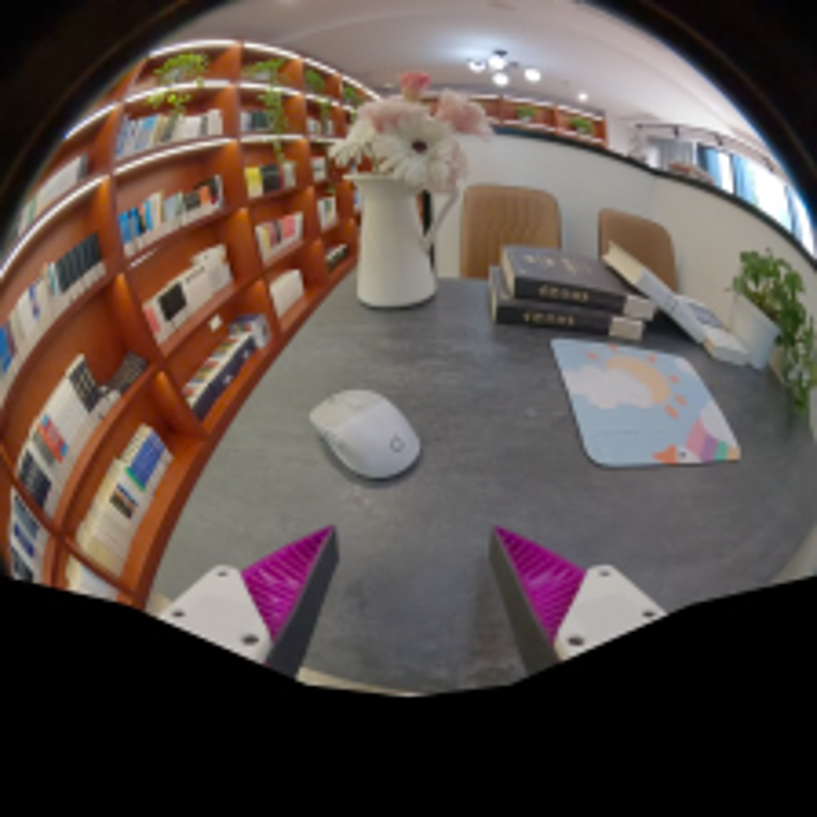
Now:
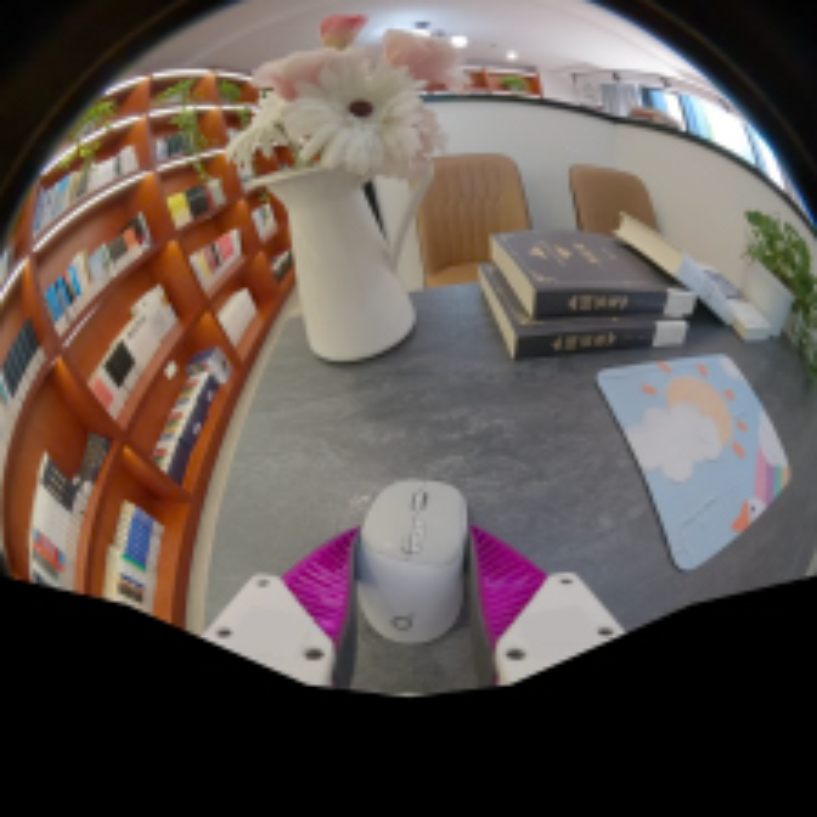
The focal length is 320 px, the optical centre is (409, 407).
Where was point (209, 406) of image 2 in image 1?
[243, 364]
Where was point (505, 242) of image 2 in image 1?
[510, 252]
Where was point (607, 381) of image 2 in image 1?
[558, 344]
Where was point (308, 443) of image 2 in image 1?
[343, 344]
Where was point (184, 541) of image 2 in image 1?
[189, 473]
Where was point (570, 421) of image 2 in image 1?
[522, 358]
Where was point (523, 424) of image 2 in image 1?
[487, 353]
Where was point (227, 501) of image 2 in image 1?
[276, 368]
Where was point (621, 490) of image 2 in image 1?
[548, 399]
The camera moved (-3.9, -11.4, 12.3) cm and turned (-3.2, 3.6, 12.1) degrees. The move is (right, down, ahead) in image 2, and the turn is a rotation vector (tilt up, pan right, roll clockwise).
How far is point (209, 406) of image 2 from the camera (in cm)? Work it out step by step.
Match in image 1: (243, 364)
Lens distortion: too large to triangulate
Depth ≈ 141.1 cm
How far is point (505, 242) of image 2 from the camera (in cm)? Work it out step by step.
Match in image 1: (510, 252)
Lens distortion: too large to triangulate
Depth ≈ 33.7 cm
